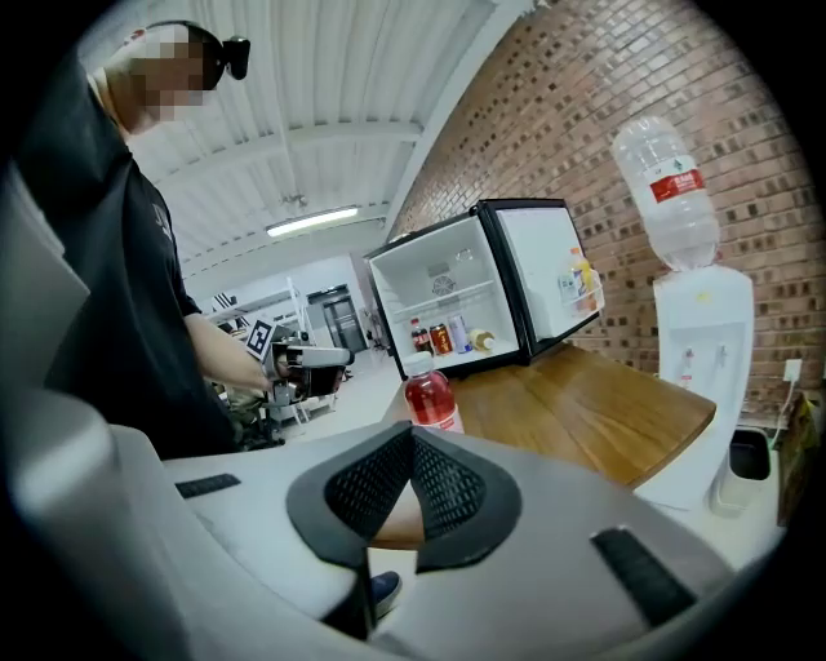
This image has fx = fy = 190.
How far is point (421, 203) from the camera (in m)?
2.068
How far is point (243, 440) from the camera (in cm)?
136.8
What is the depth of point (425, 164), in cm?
171.8
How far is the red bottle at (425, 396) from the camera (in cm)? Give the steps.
Real size ≈ 5.9 cm
Endpoints: (408, 401), (450, 389)
Apparent size = √((450 - 408)² + (401 - 389)²) = 44 px
Distance from the camera = focal length · real size / apparent size = 190 · 5.9 / 44 = 25.5 cm
